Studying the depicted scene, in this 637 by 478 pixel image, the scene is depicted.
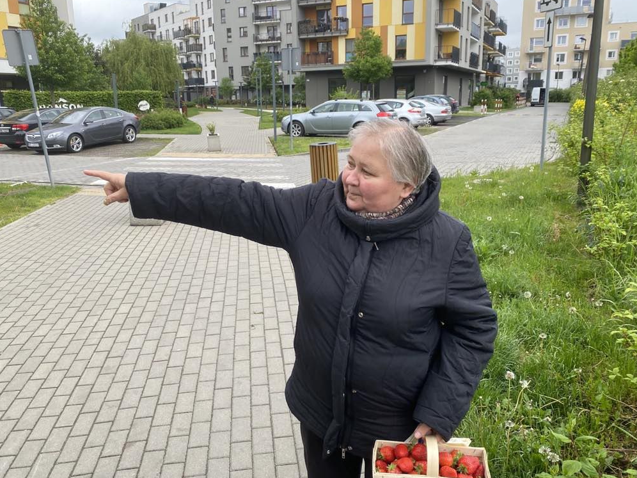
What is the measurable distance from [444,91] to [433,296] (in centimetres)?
4977

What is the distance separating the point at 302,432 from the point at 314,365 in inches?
16.0

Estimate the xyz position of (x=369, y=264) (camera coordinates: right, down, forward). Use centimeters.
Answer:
(18, 9, 193)

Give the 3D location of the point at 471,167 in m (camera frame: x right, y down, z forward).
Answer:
(3.91, -1.82, 13.73)

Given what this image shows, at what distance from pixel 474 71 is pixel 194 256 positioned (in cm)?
5616

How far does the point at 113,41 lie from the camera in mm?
47977

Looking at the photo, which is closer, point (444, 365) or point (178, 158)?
point (444, 365)

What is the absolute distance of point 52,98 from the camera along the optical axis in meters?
27.7

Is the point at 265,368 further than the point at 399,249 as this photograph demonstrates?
Yes

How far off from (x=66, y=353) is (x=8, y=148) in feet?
65.9

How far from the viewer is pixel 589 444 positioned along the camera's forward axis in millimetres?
2673

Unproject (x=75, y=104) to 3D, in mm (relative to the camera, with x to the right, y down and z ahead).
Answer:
(-14138, -7804, 31085)

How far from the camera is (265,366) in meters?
4.36

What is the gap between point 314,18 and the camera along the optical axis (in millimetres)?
48340

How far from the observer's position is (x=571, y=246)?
18.7 ft

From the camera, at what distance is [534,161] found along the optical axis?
47.1 ft

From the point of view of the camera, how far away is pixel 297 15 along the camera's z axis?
4774cm

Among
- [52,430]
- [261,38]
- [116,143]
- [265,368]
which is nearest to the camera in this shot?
[52,430]

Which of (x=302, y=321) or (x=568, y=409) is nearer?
(x=302, y=321)

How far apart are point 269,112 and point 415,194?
49.6 meters

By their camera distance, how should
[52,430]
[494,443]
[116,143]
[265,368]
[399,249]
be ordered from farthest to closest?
[116,143] > [265,368] > [52,430] > [494,443] > [399,249]

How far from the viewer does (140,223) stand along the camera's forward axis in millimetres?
9050

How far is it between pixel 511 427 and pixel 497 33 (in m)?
78.0
